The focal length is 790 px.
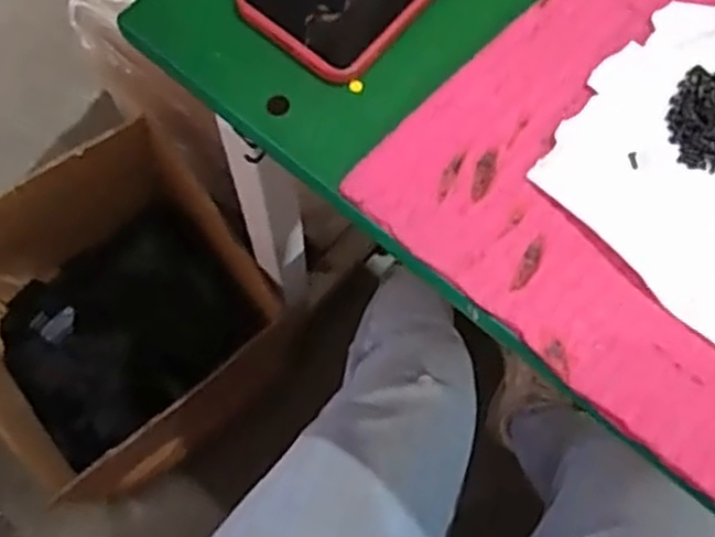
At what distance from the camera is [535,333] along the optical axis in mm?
358

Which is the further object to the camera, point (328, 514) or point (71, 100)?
point (71, 100)

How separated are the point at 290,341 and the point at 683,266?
759 mm

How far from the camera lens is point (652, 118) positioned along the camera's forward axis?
15.14 inches

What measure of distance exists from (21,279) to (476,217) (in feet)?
2.862

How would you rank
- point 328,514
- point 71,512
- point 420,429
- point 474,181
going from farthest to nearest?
point 71,512 → point 420,429 → point 328,514 → point 474,181

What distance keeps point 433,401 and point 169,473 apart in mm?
522

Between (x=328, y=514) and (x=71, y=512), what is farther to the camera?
(x=71, y=512)

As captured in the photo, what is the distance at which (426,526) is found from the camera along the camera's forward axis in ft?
1.959

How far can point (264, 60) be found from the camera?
0.403 m

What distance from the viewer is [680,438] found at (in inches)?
13.49

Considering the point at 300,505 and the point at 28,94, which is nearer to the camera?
the point at 300,505

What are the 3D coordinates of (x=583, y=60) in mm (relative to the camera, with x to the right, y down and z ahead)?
(111, -103, 393)

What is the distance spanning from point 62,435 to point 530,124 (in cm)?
85.7

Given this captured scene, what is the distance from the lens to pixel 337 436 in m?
0.606

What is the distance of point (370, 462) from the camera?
58.9cm

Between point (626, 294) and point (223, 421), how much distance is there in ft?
2.507

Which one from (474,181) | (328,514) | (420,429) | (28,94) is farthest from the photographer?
(28,94)

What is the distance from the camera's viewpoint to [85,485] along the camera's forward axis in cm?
82.1

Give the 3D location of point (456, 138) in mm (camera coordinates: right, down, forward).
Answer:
(48, -63, 384)

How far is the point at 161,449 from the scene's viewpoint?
974 mm

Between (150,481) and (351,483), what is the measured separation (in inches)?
20.30

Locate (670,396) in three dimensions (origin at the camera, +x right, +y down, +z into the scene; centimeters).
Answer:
(13.5, 5.5, 34.8)
